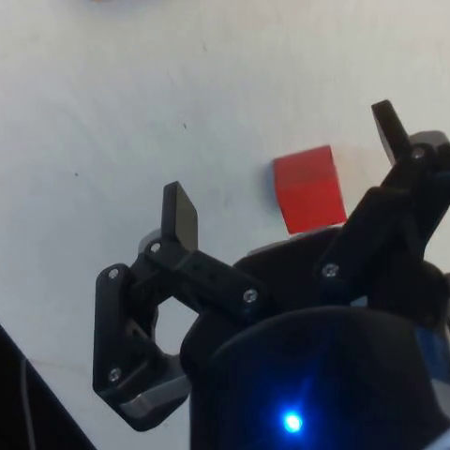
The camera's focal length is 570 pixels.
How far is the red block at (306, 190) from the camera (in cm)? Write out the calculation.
Actual size ≈ 5.0 cm
Opposite edges: (276, 198), (338, 183)
Apparent size = √((338 - 276)² + (198 - 183)²) = 64 px
Depth = focal length × actual size / apparent size = 570 × 5.0 / 64 = 44.5 cm
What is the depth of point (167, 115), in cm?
47.2
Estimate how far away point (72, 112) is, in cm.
47.6
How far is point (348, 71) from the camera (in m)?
0.439
